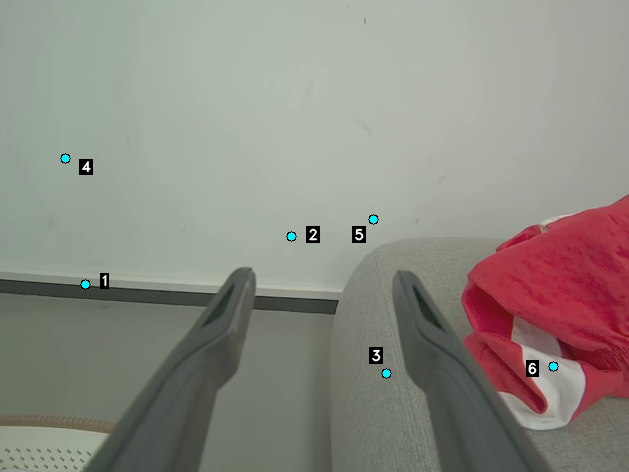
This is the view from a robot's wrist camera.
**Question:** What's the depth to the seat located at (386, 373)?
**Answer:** 30.0 centimeters

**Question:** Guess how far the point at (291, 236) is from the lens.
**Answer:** 74.1 centimeters

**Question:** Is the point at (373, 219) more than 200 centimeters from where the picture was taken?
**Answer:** no

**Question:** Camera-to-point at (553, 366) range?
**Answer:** 21.1 centimeters

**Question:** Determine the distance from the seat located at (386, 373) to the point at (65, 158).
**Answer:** 71.4 centimeters

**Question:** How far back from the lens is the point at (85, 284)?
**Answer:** 80.4 centimeters

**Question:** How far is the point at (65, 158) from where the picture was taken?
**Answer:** 68.3 centimeters

